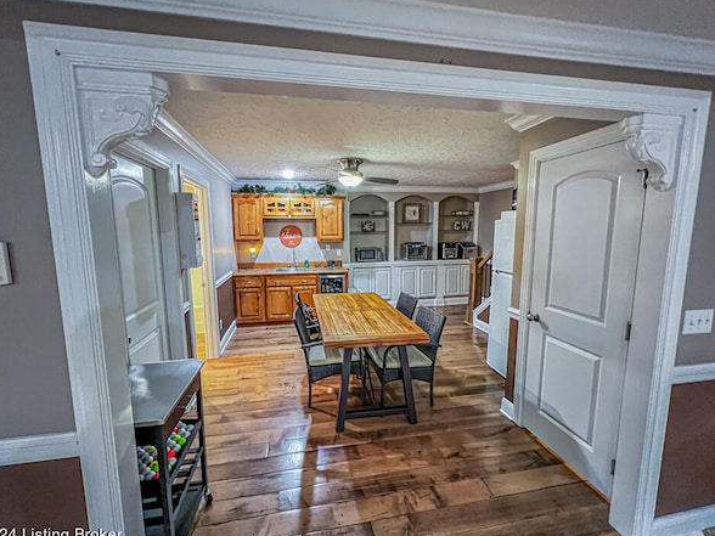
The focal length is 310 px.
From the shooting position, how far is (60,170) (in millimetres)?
885

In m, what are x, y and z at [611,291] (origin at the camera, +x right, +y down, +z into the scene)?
(1.39, 0.13, 1.74)

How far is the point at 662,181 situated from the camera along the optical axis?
137 centimetres

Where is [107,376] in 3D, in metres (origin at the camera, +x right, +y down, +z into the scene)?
(-0.80, 0.35, 1.00)

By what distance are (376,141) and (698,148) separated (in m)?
2.12

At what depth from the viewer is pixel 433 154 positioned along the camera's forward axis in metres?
3.48

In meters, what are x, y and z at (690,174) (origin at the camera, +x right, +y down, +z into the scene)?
(1.43, -0.40, 1.37)

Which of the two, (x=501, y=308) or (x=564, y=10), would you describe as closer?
(x=564, y=10)

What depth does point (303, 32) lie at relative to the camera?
1004 millimetres

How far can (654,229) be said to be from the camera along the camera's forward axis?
1457mm

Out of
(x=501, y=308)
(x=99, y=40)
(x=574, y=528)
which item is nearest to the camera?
(x=99, y=40)

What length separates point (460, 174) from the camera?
4.82 m

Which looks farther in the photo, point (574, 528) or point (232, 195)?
point (232, 195)

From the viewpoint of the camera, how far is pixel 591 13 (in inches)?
42.7

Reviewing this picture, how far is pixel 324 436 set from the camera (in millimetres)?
2349

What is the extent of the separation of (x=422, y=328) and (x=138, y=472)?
7.06 feet

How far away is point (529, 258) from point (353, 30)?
1.94m

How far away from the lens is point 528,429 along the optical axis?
2436 millimetres

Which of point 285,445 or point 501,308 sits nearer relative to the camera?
point 285,445

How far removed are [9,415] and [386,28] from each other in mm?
1691

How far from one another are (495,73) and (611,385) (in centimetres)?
176

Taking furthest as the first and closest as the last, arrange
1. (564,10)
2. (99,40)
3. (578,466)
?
(578,466)
(564,10)
(99,40)

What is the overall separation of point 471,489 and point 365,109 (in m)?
2.49
